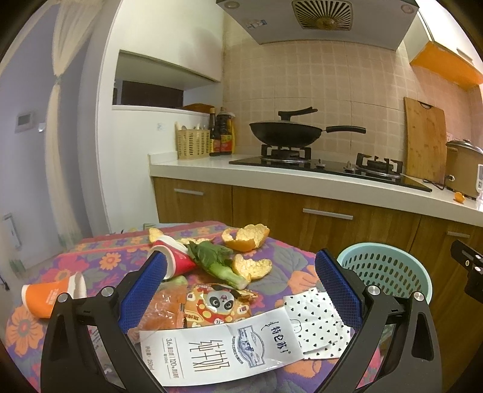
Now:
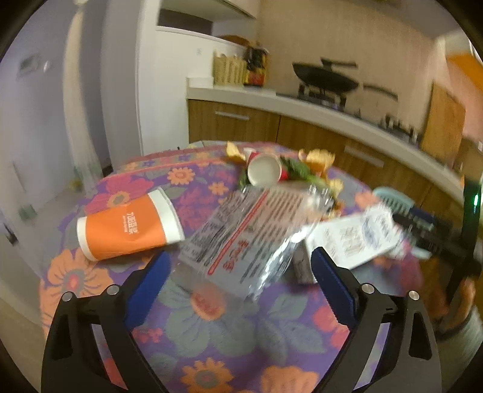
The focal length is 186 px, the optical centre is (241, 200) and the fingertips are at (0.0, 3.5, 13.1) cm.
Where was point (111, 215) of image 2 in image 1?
[44, 287]
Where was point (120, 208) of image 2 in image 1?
[53, 283]
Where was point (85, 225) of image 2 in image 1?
[26, 291]
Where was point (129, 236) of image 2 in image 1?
[48, 306]
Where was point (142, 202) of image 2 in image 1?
[65, 282]
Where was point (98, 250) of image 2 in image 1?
[33, 310]
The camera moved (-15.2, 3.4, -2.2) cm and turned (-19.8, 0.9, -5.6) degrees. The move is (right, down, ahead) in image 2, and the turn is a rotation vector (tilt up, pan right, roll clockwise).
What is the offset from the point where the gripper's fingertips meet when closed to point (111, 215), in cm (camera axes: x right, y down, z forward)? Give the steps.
In image 1: (44, 287)
Lens distortion: too large to triangulate
Depth ≈ 17.2 cm
Right of the camera ≈ -14.7 cm
Down from the camera ≈ 1.7 cm
Offset = (right, down, depth) − fingertips = (-14.7, 1.7, 17.2) − (0.0, 3.5, 13.1) = (-14.7, -1.8, 4.1) cm
Would the fingertips close on that exact spot? no
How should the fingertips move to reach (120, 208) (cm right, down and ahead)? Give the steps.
In image 1: (53, 283)
Lens distortion: too large to triangulate
Depth ≈ 19.0 cm
Right of the camera ≈ -14.6 cm
Down from the camera ≈ 0.9 cm
Offset = (right, down, depth) − fingertips = (-14.6, 0.9, 19.0) − (0.0, 3.5, 13.1) = (-14.6, -2.6, 5.9) cm
Would the fingertips close on that exact spot? no
